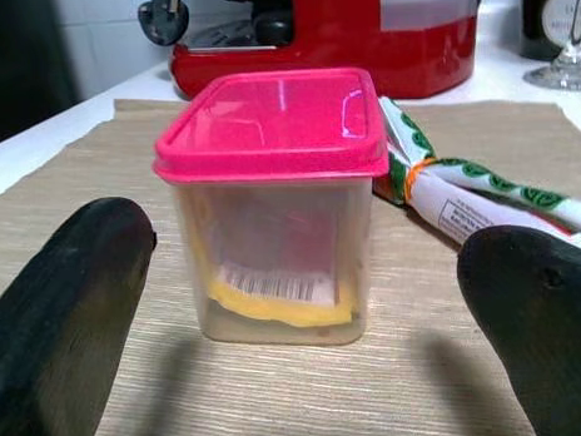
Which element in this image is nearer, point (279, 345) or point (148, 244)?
point (148, 244)

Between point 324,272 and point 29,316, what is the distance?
9.5 centimetres

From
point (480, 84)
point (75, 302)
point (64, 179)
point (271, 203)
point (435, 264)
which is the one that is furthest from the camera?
point (480, 84)

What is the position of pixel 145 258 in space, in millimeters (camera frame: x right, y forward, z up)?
(-28, 98, -8)

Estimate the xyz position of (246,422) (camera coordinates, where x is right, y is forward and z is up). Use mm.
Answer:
(-11, 130, -52)

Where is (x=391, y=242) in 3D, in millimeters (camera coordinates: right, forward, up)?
(39, 200, -9)

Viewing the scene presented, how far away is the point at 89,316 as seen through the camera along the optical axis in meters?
0.07

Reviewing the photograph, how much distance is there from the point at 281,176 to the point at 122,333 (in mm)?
59

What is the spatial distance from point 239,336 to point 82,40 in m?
0.63

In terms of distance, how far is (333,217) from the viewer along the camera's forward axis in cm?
13.6

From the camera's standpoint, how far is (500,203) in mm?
178

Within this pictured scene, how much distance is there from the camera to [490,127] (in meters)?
0.32

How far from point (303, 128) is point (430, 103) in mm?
262

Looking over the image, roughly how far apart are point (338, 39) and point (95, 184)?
0.689 ft

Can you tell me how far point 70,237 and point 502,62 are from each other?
477mm

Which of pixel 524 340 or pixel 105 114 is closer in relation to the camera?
pixel 524 340

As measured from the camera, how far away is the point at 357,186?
132mm

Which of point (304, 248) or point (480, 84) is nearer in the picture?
point (304, 248)

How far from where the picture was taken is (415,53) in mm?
372

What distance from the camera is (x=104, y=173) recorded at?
294 millimetres

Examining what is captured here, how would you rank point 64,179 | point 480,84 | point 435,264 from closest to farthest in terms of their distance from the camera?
point 435,264, point 64,179, point 480,84

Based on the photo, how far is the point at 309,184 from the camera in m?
0.13

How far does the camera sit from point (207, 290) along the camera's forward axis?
15.6cm
